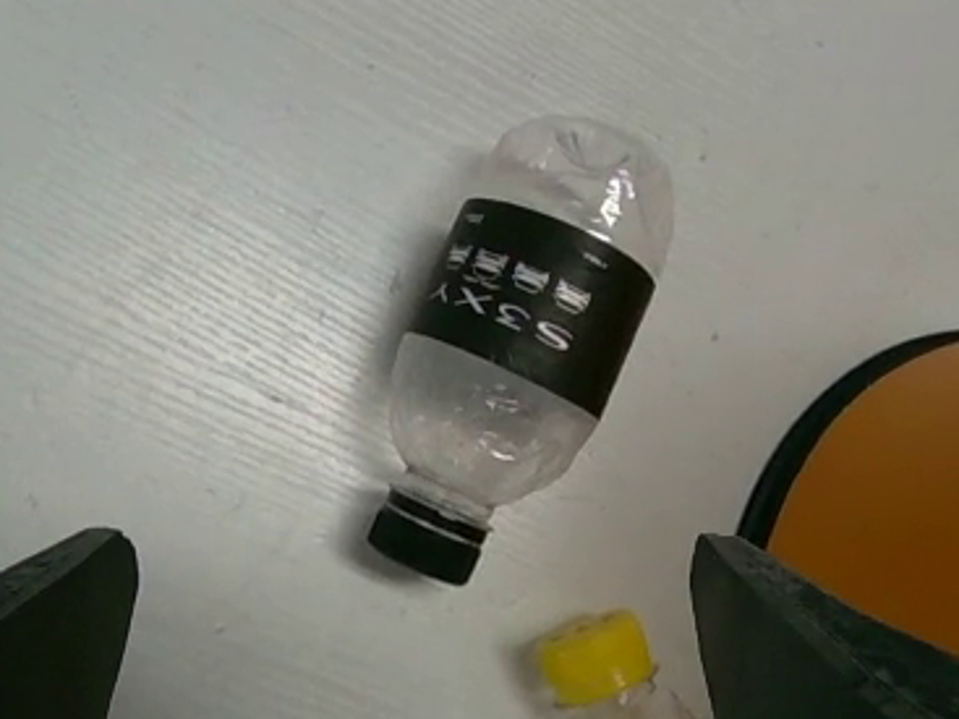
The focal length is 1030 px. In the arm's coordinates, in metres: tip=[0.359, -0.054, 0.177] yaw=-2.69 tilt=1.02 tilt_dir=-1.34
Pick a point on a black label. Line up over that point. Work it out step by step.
Black label: pixel (531, 294)
Going straight down, the gripper lands at: (242, 545)
Error right in the image ≈ 0.064 m
Error up in the image ≈ 0.067 m
Image right, in the arm's axes = (cos(yaw), sin(yaw)) = (cos(-2.69), sin(-2.69)) = (-0.900, -0.436)
Image up, in the arm's axes = (-sin(yaw), cos(yaw)) = (0.436, -0.900)
Move = error right * image right + error up * image up = 0.064 * (-0.900, -0.436) + 0.067 * (0.436, -0.900) = (-0.028, -0.088) m
Goal = tip + move = (0.359, -0.054) + (-0.028, -0.088) = (0.331, -0.142) m
Length of the move = sqrt((-0.028)^2 + (-0.088)^2) = 0.092 m
Lined up before moving (within 0.02 m)? 0.092 >= 0.02, so no
